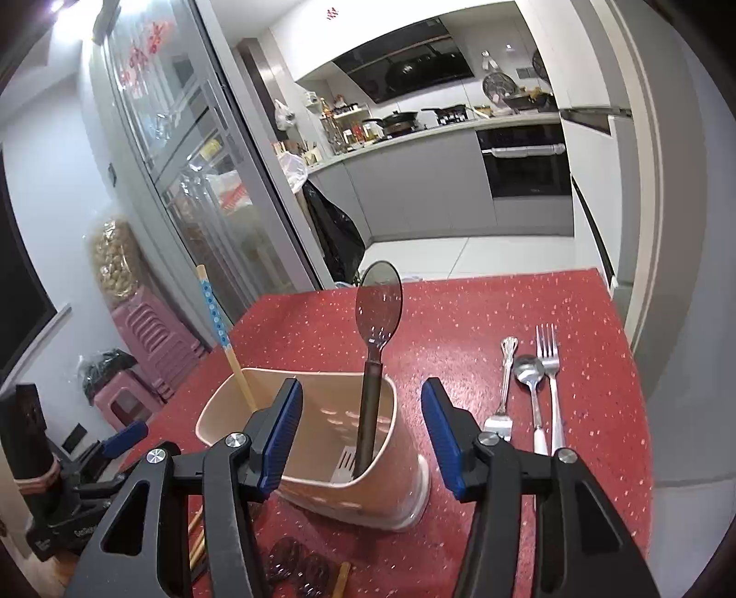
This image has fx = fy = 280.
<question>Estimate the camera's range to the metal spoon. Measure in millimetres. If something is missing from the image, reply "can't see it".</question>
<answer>It's roughly 254mm from the lens.</answer>
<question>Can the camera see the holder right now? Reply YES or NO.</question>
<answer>YES</answer>
